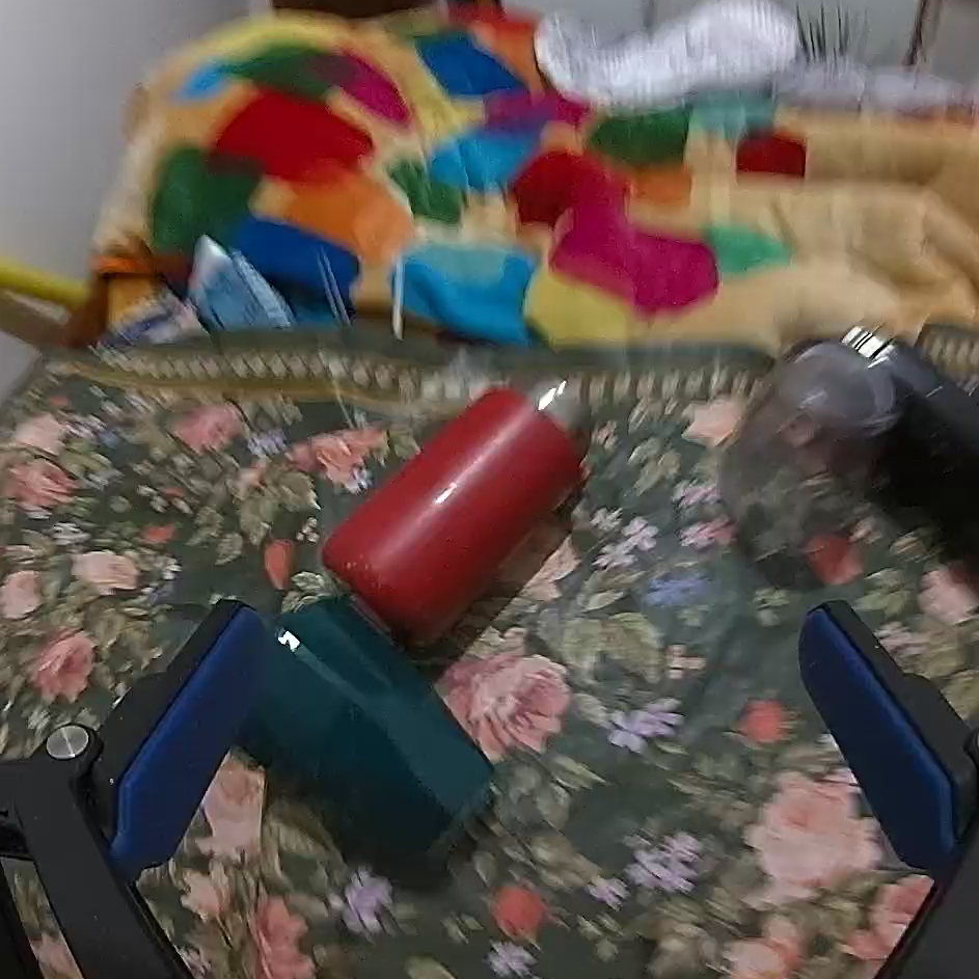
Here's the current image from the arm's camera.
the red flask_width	5.7 centimeters
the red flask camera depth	23.9 centimeters
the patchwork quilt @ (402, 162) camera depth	65.2 centimeters
